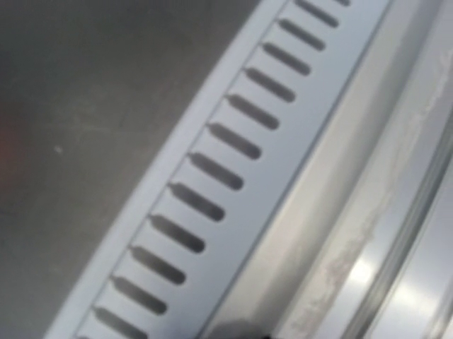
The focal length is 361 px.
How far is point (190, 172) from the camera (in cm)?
10.7
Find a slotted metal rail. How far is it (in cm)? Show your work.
Location: (212, 177)
Edges: (168, 139), (278, 206)
Apparent size = sqrt((278 - 168)^2 + (206 - 139)^2) = 129 px
Real size ≈ 3.9 cm
Distance = focal length * real size / apparent size = 361 * 3.9 / 129 = 10.9 cm
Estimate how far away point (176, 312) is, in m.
0.102
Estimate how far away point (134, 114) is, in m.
0.107
